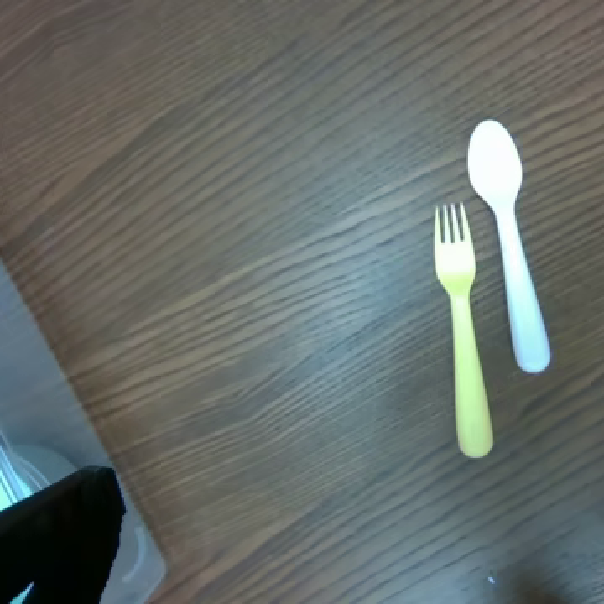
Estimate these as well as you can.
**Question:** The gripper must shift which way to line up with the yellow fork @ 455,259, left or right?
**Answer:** Right for the yellow fork @ 455,259.

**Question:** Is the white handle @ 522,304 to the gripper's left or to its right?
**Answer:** I'd say right.

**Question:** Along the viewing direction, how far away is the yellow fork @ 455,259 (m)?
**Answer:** 0.351 meters, roughly.

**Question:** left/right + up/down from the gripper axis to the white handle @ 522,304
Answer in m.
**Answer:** Move the gripper 0.094 meters right and 0.074 meters down.

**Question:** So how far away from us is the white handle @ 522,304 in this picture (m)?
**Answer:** 0.344 meters, roughly.

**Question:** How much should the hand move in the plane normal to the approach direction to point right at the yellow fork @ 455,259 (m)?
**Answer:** Aligning the claw with the yellow fork @ 455,259 in the end effector's frame takes 0.052 meters right and 0.051 meters down.

